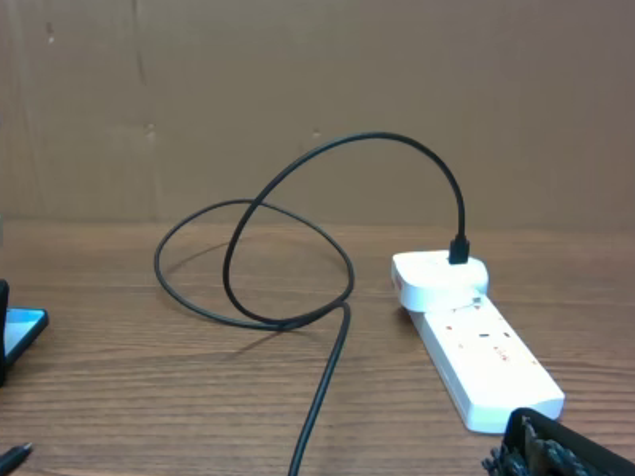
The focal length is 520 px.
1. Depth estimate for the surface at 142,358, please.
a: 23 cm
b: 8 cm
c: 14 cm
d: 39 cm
d
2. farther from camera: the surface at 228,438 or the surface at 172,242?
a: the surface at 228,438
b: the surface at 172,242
b
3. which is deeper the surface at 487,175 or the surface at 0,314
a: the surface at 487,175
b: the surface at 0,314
a
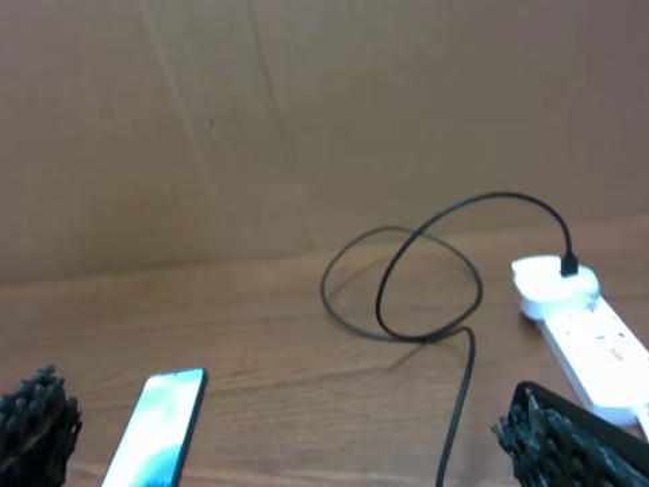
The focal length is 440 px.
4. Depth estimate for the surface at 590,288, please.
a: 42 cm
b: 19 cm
a
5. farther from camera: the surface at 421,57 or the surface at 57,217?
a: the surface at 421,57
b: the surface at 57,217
b
